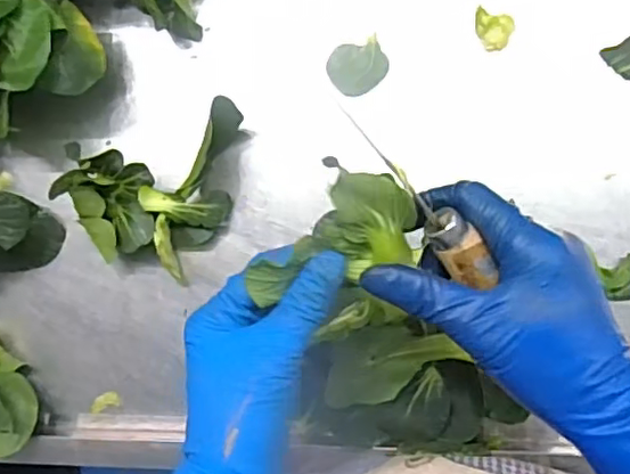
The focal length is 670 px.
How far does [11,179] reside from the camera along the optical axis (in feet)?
1.580

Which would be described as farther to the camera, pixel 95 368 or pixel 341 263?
pixel 95 368

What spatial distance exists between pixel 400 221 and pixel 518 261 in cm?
5.5

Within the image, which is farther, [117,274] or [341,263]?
[117,274]

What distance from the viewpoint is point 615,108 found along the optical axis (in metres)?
0.424

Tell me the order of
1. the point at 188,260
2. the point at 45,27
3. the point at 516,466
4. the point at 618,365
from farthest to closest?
the point at 188,260 > the point at 45,27 > the point at 516,466 > the point at 618,365

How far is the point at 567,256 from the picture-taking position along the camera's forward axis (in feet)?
0.922

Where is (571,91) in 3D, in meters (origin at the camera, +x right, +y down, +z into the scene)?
(0.164, -0.093, 0.427)

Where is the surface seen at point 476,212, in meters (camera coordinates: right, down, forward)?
(0.071, -0.011, 0.293)

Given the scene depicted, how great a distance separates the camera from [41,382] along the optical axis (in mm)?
480

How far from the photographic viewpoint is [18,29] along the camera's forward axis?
1.357 feet

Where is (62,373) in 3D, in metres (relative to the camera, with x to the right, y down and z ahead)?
(-0.177, 0.095, 0.475)

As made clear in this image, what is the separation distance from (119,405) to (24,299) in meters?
0.101

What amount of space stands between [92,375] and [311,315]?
23.4 cm

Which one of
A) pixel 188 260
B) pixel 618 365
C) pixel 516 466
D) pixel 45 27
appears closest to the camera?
pixel 618 365

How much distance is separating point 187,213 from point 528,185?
22.1cm

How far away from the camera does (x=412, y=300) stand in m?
0.282

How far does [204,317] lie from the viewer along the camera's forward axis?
12.25 inches

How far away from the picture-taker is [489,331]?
28.1 cm

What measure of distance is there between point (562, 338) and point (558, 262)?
0.031 metres

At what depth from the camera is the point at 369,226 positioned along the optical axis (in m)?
0.299

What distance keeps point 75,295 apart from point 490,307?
1.003ft

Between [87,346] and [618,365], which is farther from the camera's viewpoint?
[87,346]
